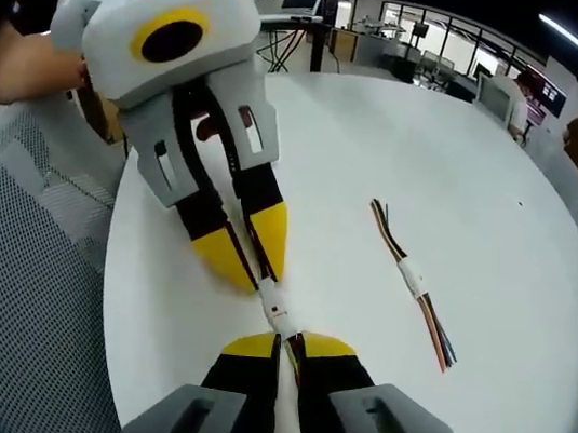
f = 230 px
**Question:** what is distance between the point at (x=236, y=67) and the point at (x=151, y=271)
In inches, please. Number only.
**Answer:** 6.0

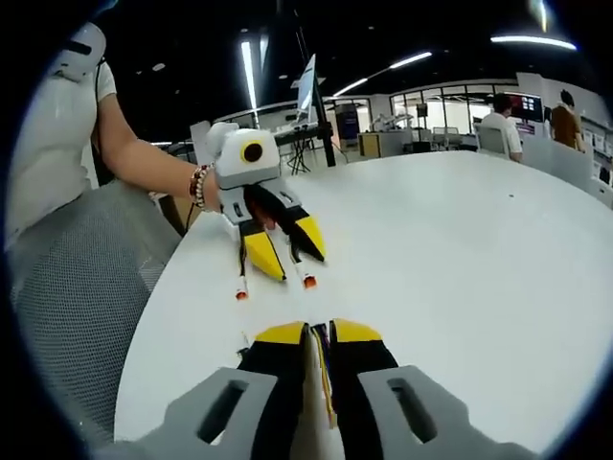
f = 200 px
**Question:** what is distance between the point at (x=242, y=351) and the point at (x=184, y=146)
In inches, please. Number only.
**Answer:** 260.8

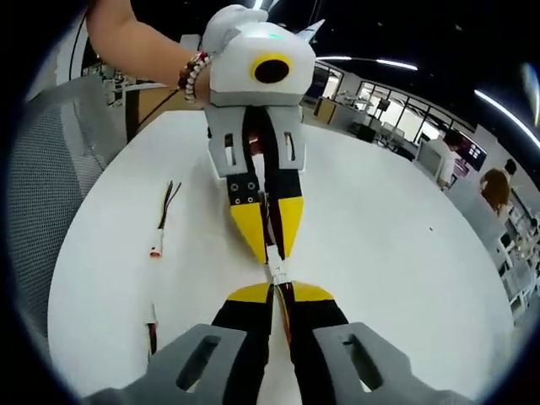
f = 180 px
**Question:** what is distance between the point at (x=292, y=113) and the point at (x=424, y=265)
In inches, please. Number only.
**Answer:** 10.9

